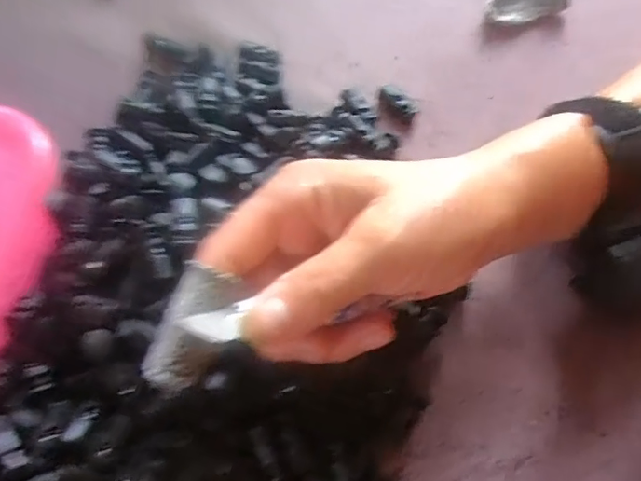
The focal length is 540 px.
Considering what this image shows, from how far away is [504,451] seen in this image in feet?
0.793

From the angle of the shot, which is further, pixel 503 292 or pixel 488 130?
pixel 488 130

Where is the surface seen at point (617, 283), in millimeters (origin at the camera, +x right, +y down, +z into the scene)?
(135, 20, 244)

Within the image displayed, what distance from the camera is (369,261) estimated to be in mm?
184

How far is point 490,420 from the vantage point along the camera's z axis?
0.248 meters

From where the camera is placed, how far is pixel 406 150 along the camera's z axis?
0.313m

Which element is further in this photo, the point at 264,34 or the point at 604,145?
the point at 264,34

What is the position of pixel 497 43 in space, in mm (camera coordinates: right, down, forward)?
(116, -129, 352)

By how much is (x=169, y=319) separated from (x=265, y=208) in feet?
0.174

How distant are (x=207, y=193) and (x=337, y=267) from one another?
103 millimetres

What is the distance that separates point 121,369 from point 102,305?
0.030 m

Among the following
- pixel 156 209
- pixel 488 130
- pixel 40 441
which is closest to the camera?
pixel 40 441

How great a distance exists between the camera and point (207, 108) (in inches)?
11.77

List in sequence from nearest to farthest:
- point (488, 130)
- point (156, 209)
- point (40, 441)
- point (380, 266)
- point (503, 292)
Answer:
point (380, 266), point (40, 441), point (156, 209), point (503, 292), point (488, 130)

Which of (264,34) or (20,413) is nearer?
(20,413)

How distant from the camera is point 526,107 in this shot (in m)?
0.332

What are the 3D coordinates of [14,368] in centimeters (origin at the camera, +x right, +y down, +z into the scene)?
(-13.3, 5.6, 23.3)

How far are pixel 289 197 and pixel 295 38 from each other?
182 millimetres

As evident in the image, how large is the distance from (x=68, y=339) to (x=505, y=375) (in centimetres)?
20.6

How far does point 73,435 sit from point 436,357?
16.9 cm

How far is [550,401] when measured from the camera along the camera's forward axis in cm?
25.3

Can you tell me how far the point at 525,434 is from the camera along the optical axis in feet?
0.801

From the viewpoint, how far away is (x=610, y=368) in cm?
25.9
